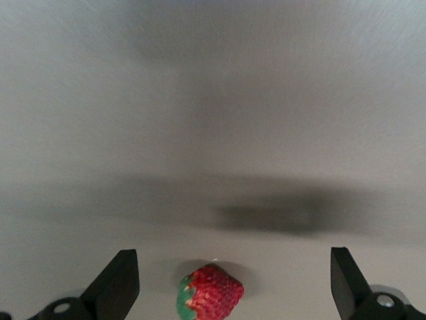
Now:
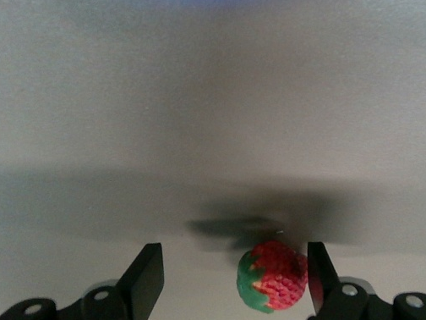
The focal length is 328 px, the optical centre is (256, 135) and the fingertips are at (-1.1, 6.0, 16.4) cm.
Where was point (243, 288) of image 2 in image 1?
[178, 304]
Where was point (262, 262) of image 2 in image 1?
[195, 284]
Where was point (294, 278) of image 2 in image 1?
[219, 297]
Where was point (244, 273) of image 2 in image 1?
[180, 292]
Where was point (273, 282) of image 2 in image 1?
[201, 300]
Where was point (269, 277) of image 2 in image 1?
[198, 296]
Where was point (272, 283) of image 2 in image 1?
[201, 301]
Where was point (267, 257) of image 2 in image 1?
[200, 280]
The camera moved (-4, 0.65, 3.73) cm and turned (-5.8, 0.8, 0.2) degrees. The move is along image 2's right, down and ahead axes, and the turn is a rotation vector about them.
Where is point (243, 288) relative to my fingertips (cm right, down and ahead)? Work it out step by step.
In image 1: (178, 304)
Lens distortion: small
Without the rotation = (178, 304) rotated by (5.8, -0.8, -0.2) degrees = (177, 265)
Disparity in x = 177 - 243 = -66 px
Pixels from centre = 177 - 256 = -79 px
Depth = (focal length * move right - pixels from centre * move ahead) / disparity = (328 * (-4) - (-79) * 3.73) / (-66) = (-1312 - (-294.67)) / (-66) = -1017.33 / (-66) = 15.4 cm
Right of the camera = (x - centre x) * depth / focal length = (243 - 256) * 15.4 / 328 = -0.6 cm
Down from the camera = (y - centre y) * depth / focal length = (288 - 135) * 15.4 / 328 = 7.2 cm
From the fingertips = (right, down, depth) - fingertips = (-0.6, 7.2, 15.4) - (-1.1, 6.0, 16.4) = (0.5, 1.2, -1.0) cm
Between the fingers? maybe
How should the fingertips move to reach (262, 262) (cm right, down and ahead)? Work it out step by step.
In image 1: (195, 284)
Lens distortion: small
Without the rotation = (195, 284) rotated by (5.8, -0.8, -0.2) degrees = (193, 246)
Disparity in x = 193 - 262 = -69 px
Pixels from centre = 193 - 256 = -63 px
Depth = (focal length * move right - pixels from centre * move ahead) / disparity = (328 * (-4) - (-63) * 3.73) / (-69) = (-1312 - (-234.99)) / (-69) = -1077.01 / (-69) = 15.6 cm
Right of the camera = (x - centre x) * depth / focal length = (262 - 256) * 15.6 / 328 = 0.3 cm
Down from the camera = (y - centre y) * depth / focal length = (262 - 135) * 15.6 / 328 = 6.0 cm
From the fingertips = (right, down, depth) - fingertips = (0.3, 6.0, 15.6) - (-1.1, 6.0, 16.4) = (1.4, 0.0, -0.8) cm
Between the fingers? yes
